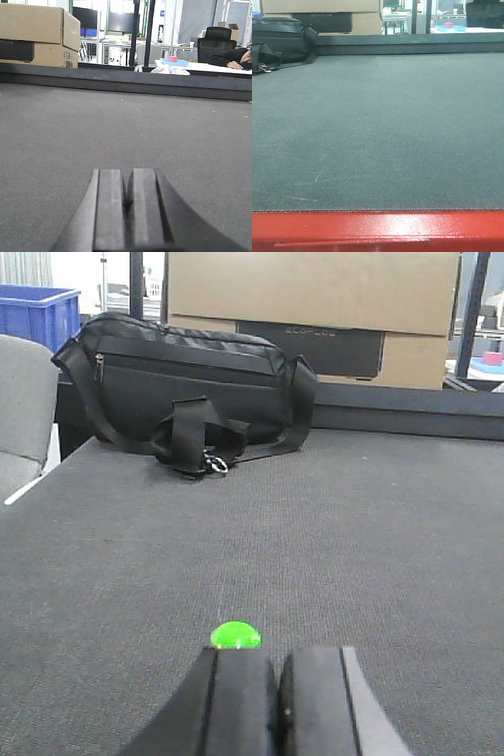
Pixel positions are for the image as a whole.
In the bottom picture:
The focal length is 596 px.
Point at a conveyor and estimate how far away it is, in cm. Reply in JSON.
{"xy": [439, 567], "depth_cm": 52.7}
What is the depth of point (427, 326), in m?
0.959
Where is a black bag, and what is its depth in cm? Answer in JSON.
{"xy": [196, 381], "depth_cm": 82.8}
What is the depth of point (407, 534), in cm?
59.2
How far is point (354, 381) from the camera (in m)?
0.984
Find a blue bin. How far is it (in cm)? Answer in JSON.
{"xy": [3, 309], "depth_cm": 147.1}
